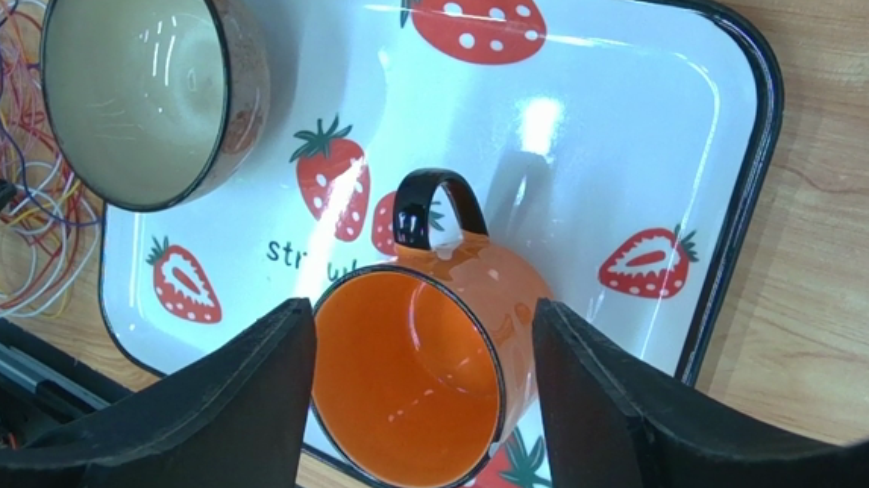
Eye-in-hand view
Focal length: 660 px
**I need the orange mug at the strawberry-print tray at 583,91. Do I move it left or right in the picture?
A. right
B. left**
A. right

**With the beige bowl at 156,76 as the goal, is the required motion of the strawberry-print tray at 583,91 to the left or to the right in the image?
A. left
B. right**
A. left

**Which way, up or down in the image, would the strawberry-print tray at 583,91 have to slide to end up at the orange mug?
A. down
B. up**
A. down

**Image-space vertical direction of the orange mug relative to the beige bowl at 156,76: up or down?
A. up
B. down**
B. down

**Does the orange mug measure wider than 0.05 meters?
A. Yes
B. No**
A. Yes

